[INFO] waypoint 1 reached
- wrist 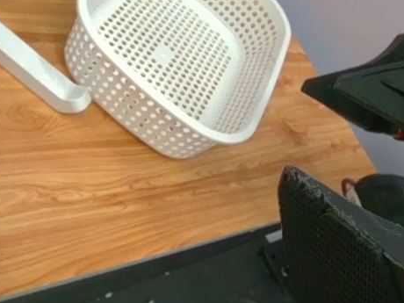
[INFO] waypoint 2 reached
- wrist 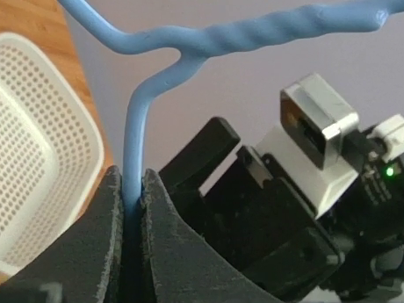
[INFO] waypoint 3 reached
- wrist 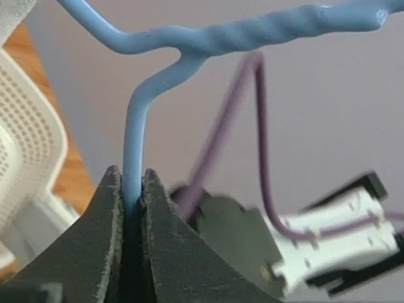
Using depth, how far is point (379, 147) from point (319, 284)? Point (319, 284) lies at a distance from point (379, 147) of about 398 mm.
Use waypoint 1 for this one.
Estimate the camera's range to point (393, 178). Measured from the camera, point (393, 178) is 628 mm away.
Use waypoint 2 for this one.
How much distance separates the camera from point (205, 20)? Relative to the camera, point (205, 20) sits at a depth of 1037 mm.
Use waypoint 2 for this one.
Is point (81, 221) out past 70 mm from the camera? Yep.
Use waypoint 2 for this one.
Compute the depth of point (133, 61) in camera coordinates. Point (133, 61) appears at a camera distance of 1080 mm.
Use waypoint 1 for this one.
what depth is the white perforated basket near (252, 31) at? The camera sees the white perforated basket near (252, 31) at a depth of 828 mm.
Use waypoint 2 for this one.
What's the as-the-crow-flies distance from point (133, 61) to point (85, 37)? Point (133, 61) and point (85, 37) are 128 mm apart.
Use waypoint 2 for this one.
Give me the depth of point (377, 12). The image puts point (377, 12) at a depth of 119 mm.
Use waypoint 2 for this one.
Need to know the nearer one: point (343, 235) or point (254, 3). Comparing point (343, 235) with point (254, 3), the nearer to the camera is point (343, 235).
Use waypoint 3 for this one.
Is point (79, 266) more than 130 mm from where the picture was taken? Nope.
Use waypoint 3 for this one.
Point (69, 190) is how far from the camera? Relative to the camera, point (69, 190) sits at a depth of 938 mm.
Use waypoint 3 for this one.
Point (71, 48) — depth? Point (71, 48) sits 1073 mm from the camera.
